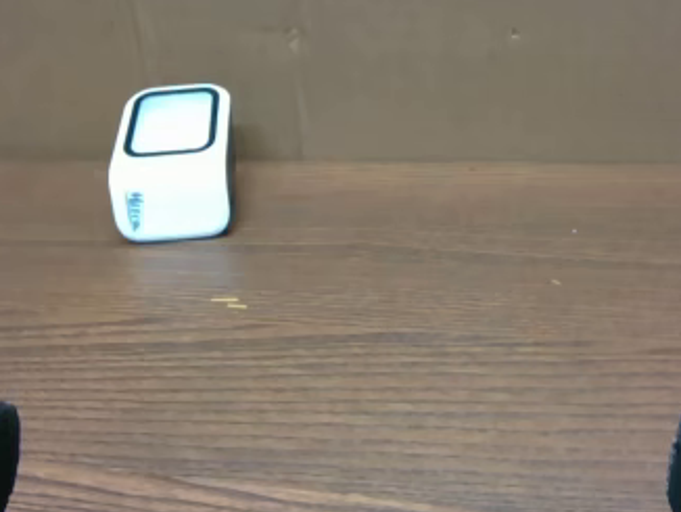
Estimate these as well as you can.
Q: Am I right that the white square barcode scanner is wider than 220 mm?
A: nope
